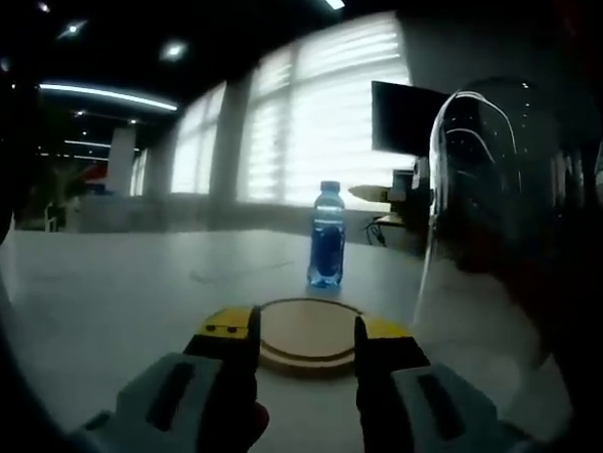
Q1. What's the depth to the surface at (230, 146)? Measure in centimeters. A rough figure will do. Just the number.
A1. 235

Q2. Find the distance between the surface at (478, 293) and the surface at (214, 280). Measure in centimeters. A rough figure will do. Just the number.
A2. 56

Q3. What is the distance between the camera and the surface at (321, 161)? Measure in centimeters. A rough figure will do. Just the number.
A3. 162

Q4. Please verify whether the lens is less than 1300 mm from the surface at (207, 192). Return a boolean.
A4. false

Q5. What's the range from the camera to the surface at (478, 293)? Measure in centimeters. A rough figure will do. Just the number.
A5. 33

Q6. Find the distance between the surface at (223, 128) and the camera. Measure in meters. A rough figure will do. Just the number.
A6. 2.49

